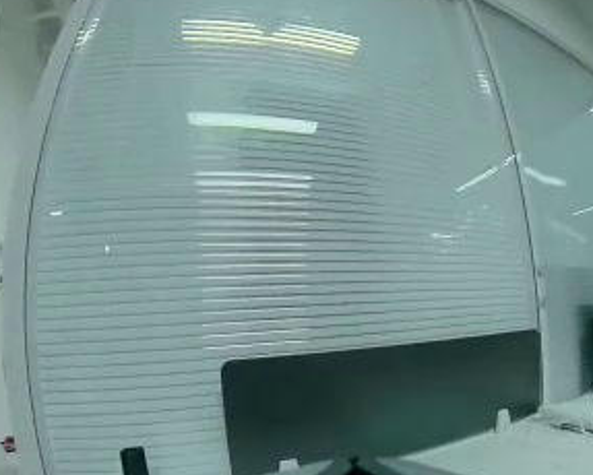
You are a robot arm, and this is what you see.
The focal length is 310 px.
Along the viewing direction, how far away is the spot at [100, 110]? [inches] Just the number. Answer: 25.0
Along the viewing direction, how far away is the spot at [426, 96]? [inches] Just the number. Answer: 32.3
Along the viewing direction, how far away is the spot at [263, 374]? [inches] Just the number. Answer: 20.1
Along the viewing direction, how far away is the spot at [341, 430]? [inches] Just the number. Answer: 19.9
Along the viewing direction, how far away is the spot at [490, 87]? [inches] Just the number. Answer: 35.7
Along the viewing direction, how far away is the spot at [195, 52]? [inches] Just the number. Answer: 28.2
